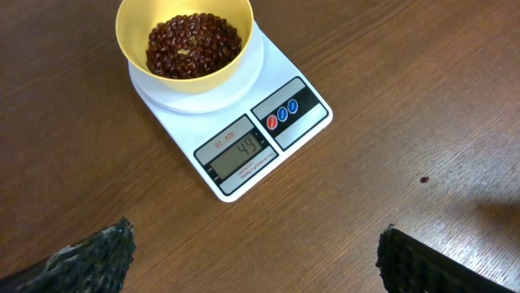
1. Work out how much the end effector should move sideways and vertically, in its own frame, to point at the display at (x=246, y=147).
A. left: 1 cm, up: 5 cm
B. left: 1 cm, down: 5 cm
B
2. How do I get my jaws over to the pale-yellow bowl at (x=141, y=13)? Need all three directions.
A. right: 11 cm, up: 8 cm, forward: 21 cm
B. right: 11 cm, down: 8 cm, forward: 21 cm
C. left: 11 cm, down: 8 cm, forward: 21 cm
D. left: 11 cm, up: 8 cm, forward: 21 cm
D
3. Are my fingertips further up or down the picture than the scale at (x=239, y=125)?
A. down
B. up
A
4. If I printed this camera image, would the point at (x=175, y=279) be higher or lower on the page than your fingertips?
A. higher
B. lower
B
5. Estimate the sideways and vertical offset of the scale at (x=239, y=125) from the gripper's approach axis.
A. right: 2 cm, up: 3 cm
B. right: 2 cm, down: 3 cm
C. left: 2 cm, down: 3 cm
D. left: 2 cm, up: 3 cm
C
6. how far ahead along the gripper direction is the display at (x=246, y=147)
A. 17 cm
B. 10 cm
A
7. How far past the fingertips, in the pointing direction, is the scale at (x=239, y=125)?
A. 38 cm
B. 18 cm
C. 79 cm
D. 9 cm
B
